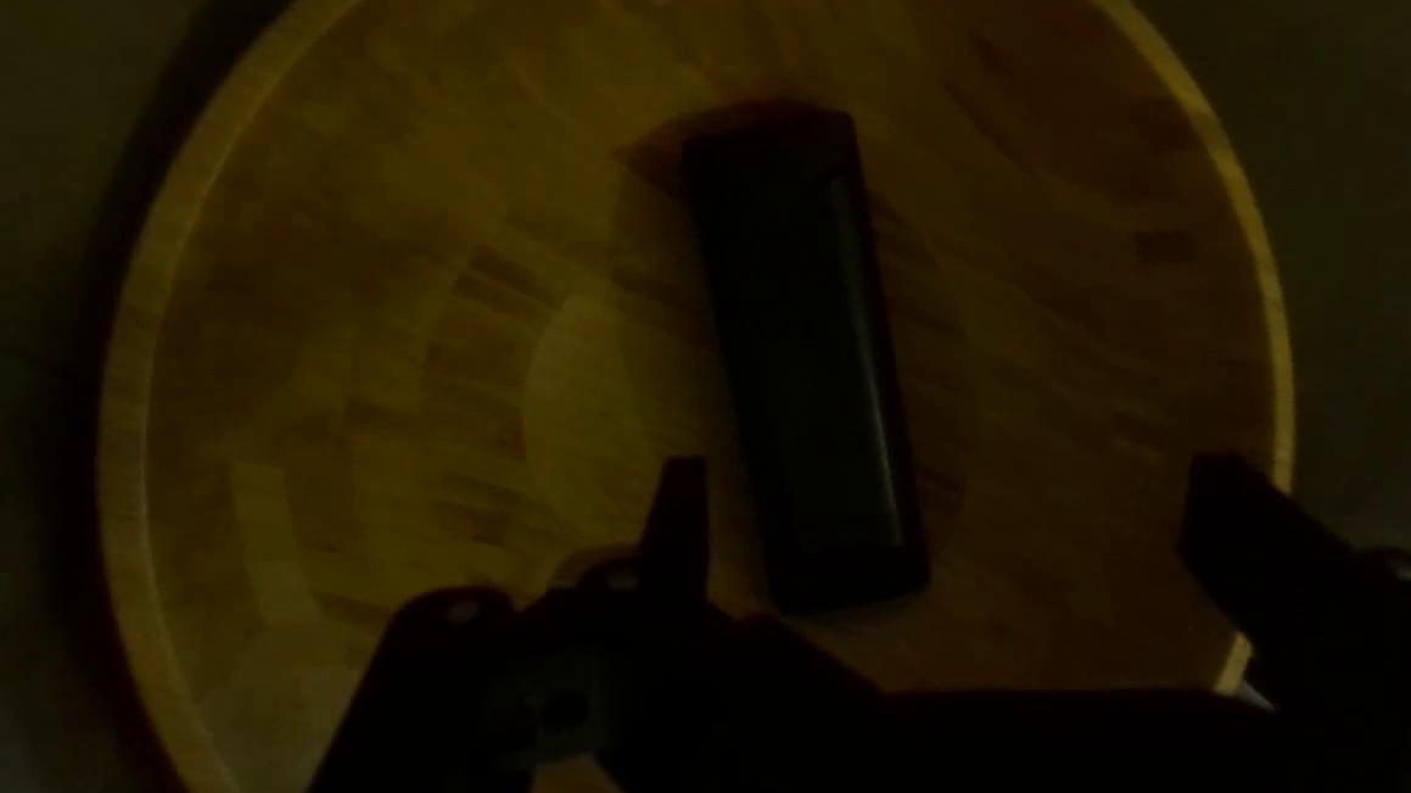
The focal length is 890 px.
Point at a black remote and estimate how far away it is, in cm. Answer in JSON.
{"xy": [810, 369], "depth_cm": 28.8}
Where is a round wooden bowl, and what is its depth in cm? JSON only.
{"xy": [128, 417], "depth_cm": 16.6}
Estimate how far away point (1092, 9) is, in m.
0.23
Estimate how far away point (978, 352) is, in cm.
32.4
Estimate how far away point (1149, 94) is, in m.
0.24
